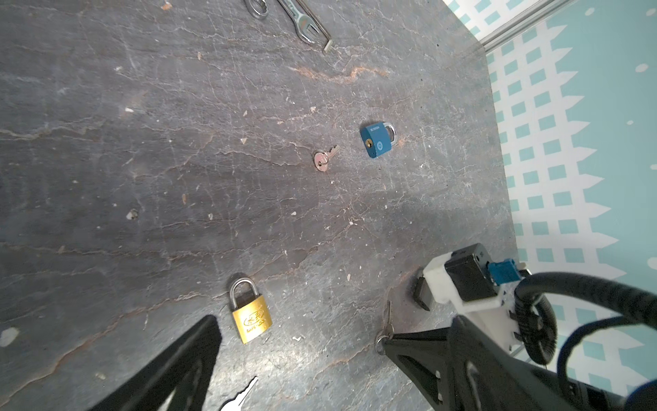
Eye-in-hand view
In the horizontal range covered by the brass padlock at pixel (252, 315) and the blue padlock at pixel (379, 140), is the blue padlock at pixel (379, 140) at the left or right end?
right
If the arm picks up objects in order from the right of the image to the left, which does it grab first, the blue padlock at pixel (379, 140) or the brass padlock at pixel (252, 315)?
the blue padlock
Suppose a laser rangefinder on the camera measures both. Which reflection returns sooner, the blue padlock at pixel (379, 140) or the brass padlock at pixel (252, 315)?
the brass padlock
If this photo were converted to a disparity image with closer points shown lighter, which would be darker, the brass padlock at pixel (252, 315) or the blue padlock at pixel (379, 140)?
the blue padlock
